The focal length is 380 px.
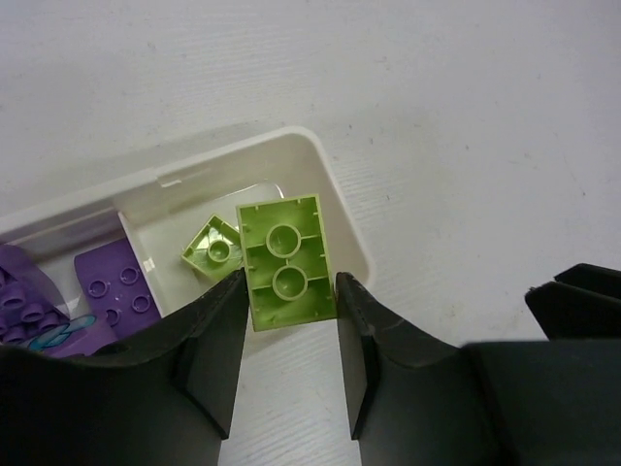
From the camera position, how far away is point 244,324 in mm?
128

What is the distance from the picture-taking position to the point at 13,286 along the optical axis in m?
0.17

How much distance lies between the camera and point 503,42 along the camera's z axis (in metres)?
0.34

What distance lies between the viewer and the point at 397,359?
63 millimetres

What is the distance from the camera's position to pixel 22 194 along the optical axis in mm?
213

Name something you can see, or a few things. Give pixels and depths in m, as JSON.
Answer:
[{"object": "small square lime-green brick", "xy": [215, 248], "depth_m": 0.215}, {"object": "lime-green flat rectangular plastic brick", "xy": [283, 254], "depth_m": 0.146}]

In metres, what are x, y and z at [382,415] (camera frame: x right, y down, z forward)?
(0.012, 0.029, 0.063)

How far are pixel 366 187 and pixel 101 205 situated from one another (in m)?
0.17

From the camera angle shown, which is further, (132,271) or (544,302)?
(132,271)

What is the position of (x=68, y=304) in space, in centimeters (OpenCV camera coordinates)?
(-13.6, 3.7, 21.0)

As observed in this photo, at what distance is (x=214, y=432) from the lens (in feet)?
0.29

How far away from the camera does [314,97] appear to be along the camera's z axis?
27.4cm

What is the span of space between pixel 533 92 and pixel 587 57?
0.282ft

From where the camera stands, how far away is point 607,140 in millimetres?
354

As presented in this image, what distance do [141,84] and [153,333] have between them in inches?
8.28

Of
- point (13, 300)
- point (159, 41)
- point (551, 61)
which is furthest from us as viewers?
point (551, 61)

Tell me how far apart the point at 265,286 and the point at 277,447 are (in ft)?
0.46

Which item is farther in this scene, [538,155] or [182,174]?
[538,155]
